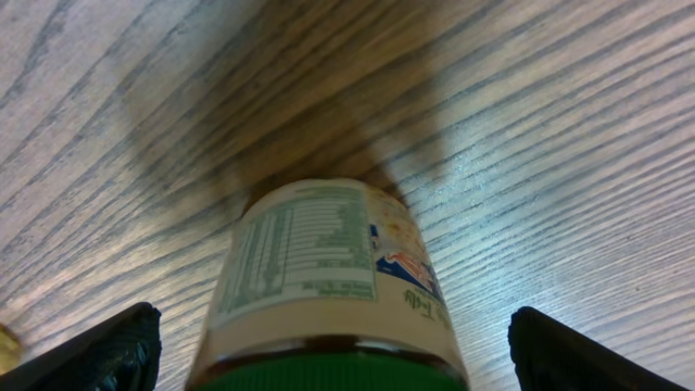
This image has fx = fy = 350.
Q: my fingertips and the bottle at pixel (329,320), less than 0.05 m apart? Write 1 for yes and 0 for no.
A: 1
